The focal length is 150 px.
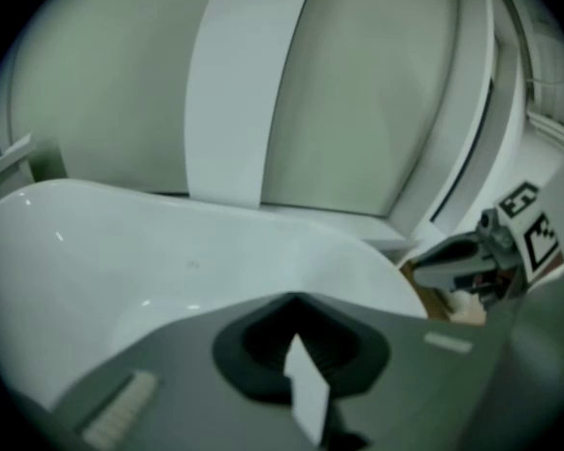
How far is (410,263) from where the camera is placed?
33.9 centimetres

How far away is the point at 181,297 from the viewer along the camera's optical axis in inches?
19.07

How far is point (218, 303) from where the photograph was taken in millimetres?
531

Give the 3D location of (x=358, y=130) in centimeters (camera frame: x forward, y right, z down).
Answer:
(46.7, 29.8, -37.7)

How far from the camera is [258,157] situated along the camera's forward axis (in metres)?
0.35

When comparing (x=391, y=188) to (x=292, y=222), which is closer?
(x=292, y=222)

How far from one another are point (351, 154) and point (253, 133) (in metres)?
0.43

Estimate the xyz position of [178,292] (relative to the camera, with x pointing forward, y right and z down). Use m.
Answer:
(0.476, -0.398, 0.256)

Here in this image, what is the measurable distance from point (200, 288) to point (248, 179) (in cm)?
43.0

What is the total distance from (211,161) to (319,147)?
1.280 feet

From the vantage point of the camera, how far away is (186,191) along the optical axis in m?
0.55

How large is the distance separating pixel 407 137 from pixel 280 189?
0.66 m

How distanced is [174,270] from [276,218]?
1.284ft

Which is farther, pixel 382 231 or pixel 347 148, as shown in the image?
pixel 382 231

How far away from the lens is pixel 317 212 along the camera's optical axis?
2.245 feet

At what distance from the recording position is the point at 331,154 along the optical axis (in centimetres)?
52.7

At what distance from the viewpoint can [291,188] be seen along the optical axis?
1.992 feet

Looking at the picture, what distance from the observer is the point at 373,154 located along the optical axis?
21.13 inches

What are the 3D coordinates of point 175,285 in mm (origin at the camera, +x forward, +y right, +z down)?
(461, -395, 222)

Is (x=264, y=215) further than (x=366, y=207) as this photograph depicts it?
No

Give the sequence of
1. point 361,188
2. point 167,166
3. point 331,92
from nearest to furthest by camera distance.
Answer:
point 331,92 → point 167,166 → point 361,188

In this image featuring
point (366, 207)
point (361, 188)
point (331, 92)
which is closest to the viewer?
point (331, 92)

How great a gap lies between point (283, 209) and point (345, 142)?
1.256ft
